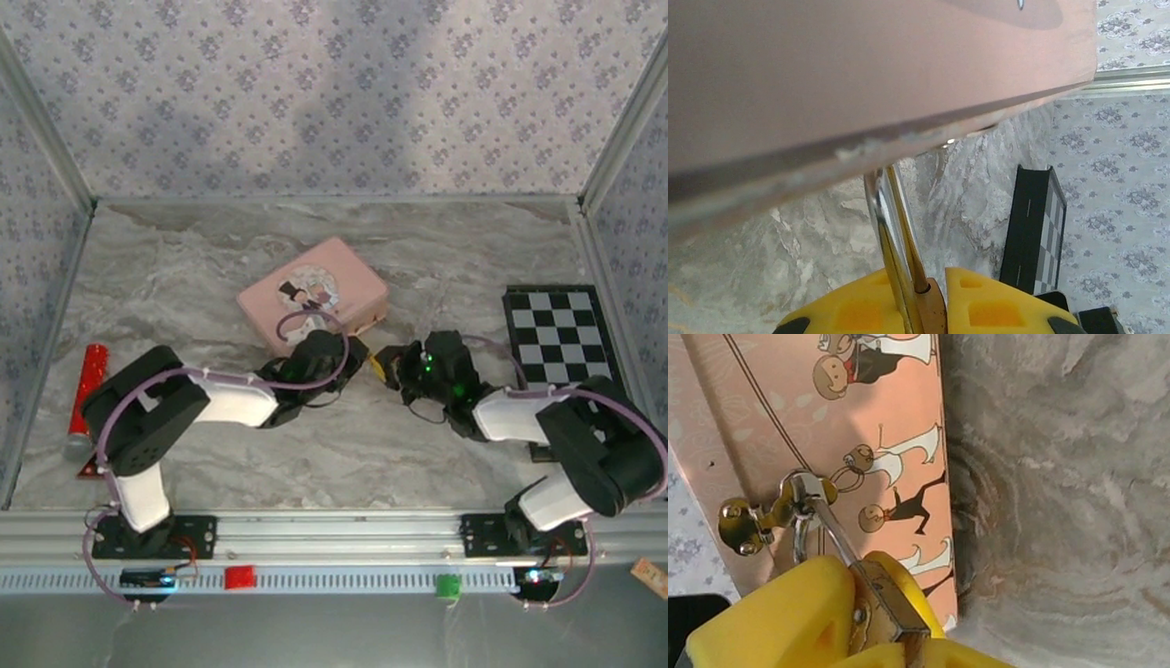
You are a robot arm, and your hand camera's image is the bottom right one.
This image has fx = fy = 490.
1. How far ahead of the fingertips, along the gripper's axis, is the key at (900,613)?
1.0cm from the fingertips.
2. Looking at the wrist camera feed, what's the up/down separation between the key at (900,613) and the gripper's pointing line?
Should be 0.5cm up.
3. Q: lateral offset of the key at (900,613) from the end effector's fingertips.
Approximately 0.2cm to the left.
